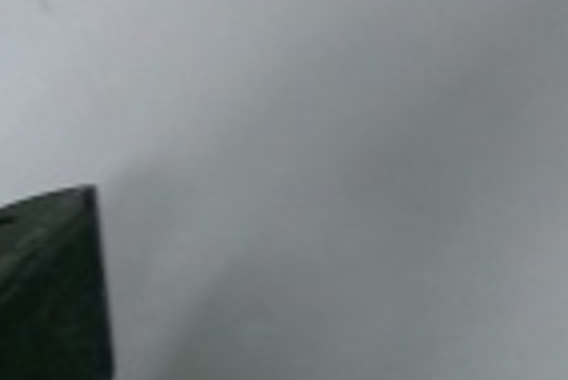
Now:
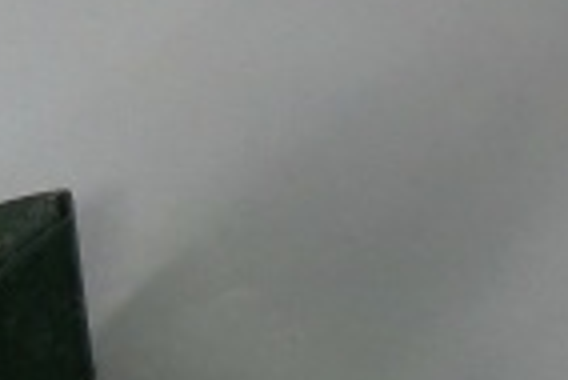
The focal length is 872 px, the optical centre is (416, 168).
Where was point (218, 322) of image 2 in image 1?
[229, 315]
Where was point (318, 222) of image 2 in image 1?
[321, 218]
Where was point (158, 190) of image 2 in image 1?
[170, 187]
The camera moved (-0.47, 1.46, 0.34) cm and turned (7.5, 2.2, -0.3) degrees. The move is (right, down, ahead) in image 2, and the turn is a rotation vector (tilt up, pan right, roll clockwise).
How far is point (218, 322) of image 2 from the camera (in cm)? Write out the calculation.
Match in image 1: (229, 315)
Lens distortion: small
With the camera's turn undone = (229, 315) rotated by (-7.5, -2.2, 0.3) degrees = (186, 437)
Shift in y = 437 - 322 = 115 px
Pixels from centre = 437 - 168 = 269 px
Depth = (focal length × move down - pixels from centre × move ahead) / shift = (872 × 1.46 - 269 × 0.34) / 115 = (1273.12 - 91.46) / 115 = 1181.66 / 115 = 10.3 cm
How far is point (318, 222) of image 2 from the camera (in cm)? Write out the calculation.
Match in image 1: (321, 218)
Lens distortion: small
With the camera's turn undone = (321, 218) rotated by (-7.5, -2.2, 0.3) degrees = (285, 334)
Shift in y = 334 - 222 = 112 px
Pixels from centre = 334 - 168 = 166 px
Depth = (focal length × move down - pixels from centre × move ahead) / shift = (872 × 1.46 - 166 × 0.34) / 112 = (1273.12 - 56.44) / 112 = 1216.68 / 112 = 10.9 cm
